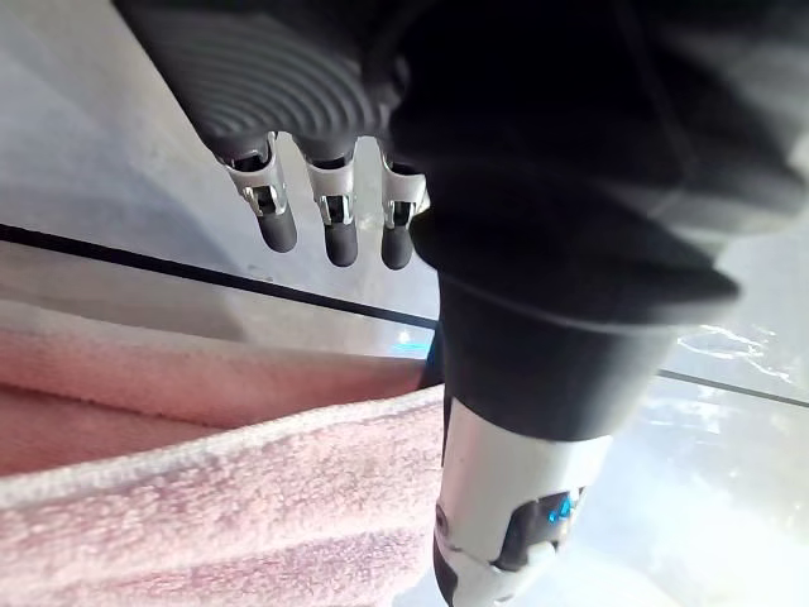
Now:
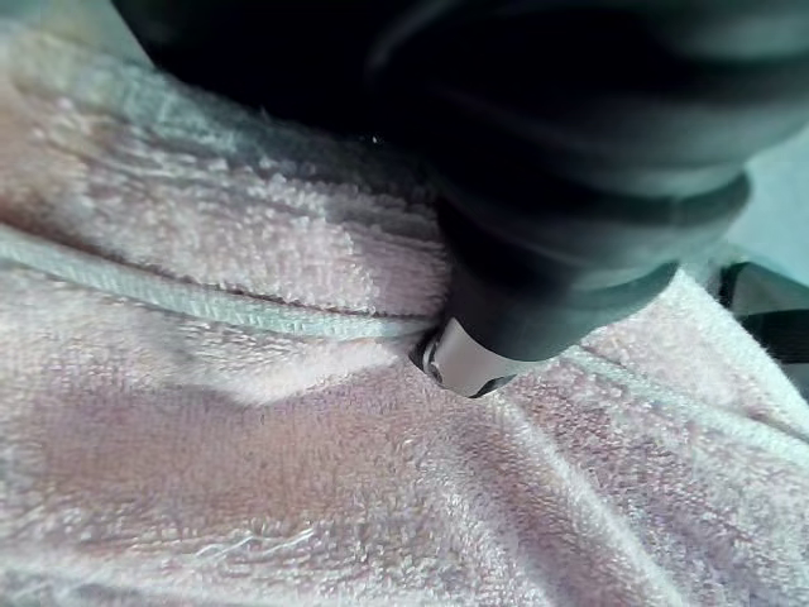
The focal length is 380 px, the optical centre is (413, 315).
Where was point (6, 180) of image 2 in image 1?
out of view
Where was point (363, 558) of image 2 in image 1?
out of view
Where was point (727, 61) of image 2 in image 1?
on the gripper
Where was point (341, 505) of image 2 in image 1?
out of view
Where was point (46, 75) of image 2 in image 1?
out of view
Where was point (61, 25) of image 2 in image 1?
out of view
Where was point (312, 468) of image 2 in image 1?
out of view
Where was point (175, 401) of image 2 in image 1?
out of view
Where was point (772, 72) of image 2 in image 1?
on the gripper
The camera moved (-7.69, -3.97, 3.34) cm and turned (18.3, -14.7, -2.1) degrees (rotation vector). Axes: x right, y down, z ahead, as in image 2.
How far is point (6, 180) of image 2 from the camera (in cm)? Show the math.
Match in image 1: out of view, so can't triangulate
Estimated depth ≈ 9.3 cm
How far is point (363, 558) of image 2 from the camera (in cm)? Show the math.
Match in image 1: out of view, so can't triangulate
Estimated depth ≈ 8.9 cm
